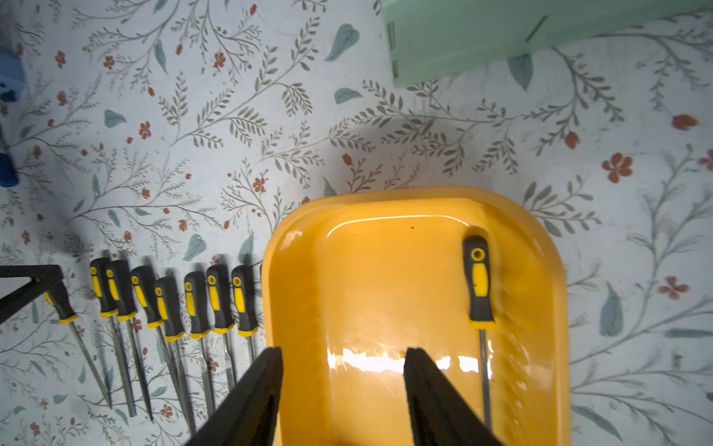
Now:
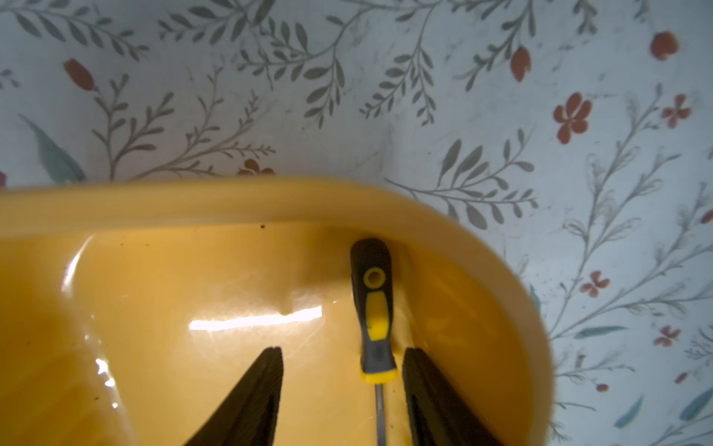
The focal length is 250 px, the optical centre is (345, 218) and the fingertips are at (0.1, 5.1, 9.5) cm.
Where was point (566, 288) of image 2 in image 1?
[643, 289]
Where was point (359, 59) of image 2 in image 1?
[472, 145]
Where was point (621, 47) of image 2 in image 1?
[647, 125]
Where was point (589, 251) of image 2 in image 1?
[658, 259]
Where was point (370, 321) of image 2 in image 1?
[475, 282]
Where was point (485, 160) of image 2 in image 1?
[554, 193]
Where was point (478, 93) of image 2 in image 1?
[545, 157]
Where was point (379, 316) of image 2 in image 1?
[481, 280]
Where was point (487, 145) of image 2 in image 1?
[554, 184]
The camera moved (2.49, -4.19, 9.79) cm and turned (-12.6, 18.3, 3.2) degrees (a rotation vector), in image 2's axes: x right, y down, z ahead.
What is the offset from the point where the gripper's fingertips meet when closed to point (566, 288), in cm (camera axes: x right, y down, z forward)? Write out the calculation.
Match in image 1: (643, 289)
Lens distortion: small
Without the rotation = (643, 289) rotated by (12.6, -18.3, -3.2) degrees = (496, 212)
Parallax in y = 212 - 288 = -76 px
Pixels from centre = 212 - 218 = -6 px
Depth = (focal length × move down - pixels from centre × move ahead) / parallax = (250 × (-4.19) - (-6) × 9.79) / (-76) = (-1047.5 - (-58.74)) / (-76) = -988.76 / (-76) = 13.0 cm
Right of the camera ≈ 11.6 cm
Down from the camera ≈ 3.4 cm
From the fingertips = (right, down, depth) - fingertips = (11.6, 3.4, 13.0) - (0.1, 5.1, 9.5) = (11.5, -1.7, 3.5) cm
Would closing now pinch that exact spot? no
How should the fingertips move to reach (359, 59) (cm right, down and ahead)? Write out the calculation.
Match in image 1: (472, 145)
Lens distortion: small
Without the rotation = (472, 145) rotated by (12.6, -18.3, -3.2) degrees = (384, 86)
Parallax in y = 86 - 59 = 27 px
Pixels from centre = 86 - 218 = -132 px
Depth = (focal length × move down - pixels from centre × move ahead) / parallax = (250 × (-4.19) - (-132) × 9.79) / 27 = (-1047.5 - (-1292.28)) / 27 = 244.78 / 27 = 9.1 cm
Right of the camera ≈ 0.5 cm
Down from the camera ≈ -5.4 cm
From the fingertips = (right, down, depth) - fingertips = (0.5, -5.4, 9.1) - (0.1, 5.1, 9.5) = (0.4, -10.5, -0.4) cm
Would closing now pinch that exact spot? no
